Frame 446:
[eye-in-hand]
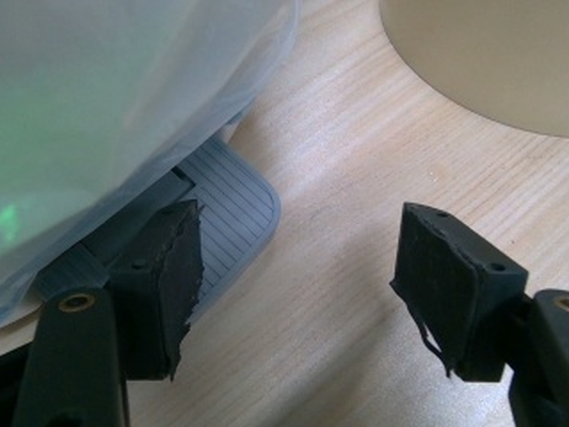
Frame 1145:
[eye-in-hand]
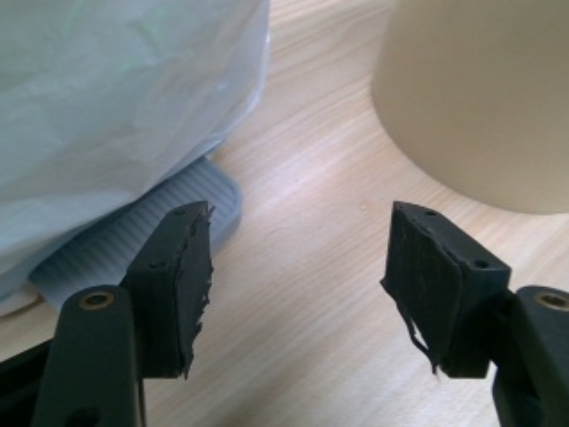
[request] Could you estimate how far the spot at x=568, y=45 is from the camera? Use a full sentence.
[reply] From the lens, the spot at x=568, y=45 is about 126 mm away.
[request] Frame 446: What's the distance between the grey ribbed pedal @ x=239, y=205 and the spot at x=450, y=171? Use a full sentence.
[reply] The grey ribbed pedal @ x=239, y=205 and the spot at x=450, y=171 are 77 mm apart.
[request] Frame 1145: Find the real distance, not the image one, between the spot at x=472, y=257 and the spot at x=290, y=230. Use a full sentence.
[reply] Between the spot at x=472, y=257 and the spot at x=290, y=230, the distance is 92 mm.
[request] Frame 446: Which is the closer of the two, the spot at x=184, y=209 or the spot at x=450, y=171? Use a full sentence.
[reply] The spot at x=184, y=209 and the spot at x=450, y=171 differ in depth, and the closer of them is the spot at x=184, y=209.
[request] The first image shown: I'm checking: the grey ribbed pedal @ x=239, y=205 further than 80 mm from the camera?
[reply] Yes
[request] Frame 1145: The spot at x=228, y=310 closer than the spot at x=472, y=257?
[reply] No
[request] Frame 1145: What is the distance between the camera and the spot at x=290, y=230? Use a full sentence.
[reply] The camera sees the spot at x=290, y=230 at a depth of 159 mm.
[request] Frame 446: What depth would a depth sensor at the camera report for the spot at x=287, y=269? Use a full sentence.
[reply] The spot at x=287, y=269 lies at roughly 119 mm from the camera.
